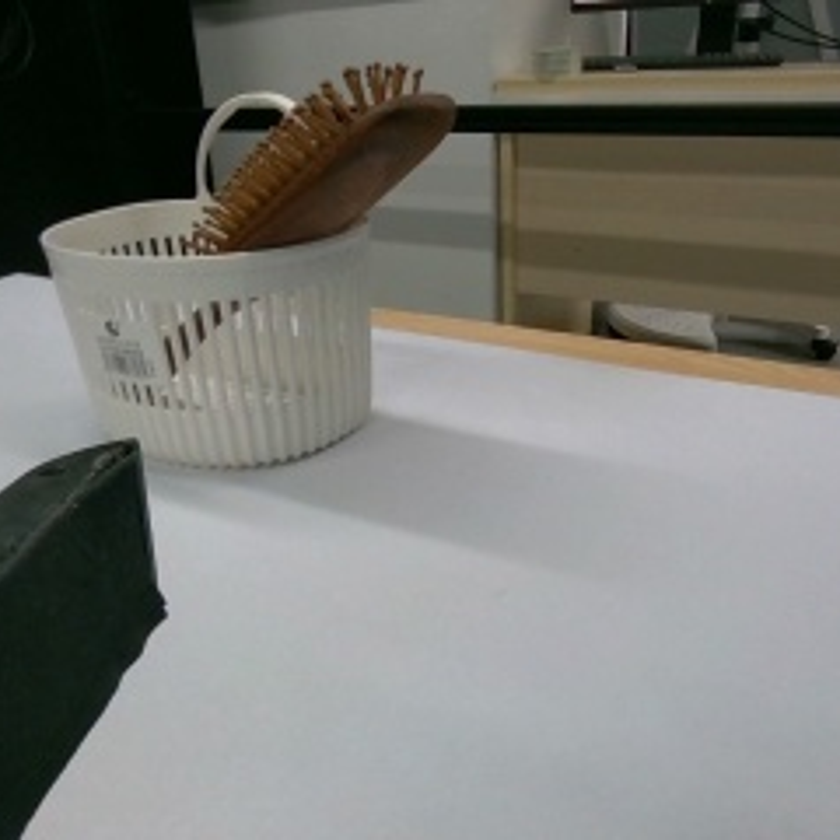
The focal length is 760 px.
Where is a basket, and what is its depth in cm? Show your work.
Location: (222, 337)
Endpoints: (71, 334), (369, 334)
Size in pixels = 369 - 71 = 298 px
Actual size ≈ 13.4 cm
Depth = focal length * actual size / size in pixels = 760 * 13.4 / 298 = 34.2 cm
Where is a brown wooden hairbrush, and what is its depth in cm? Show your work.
Location: (341, 148)
Endpoints: (274, 127), (363, 216)
Size in pixels = sqrt((363 - 274)^2 + (216 - 127)^2) = 126 px
Actual size ≈ 4.9 cm
Depth = focal length * actual size / size in pixels = 760 * 4.9 / 126 = 29.6 cm
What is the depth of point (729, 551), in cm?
27.8
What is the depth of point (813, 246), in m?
1.301
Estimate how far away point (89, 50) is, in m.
1.444
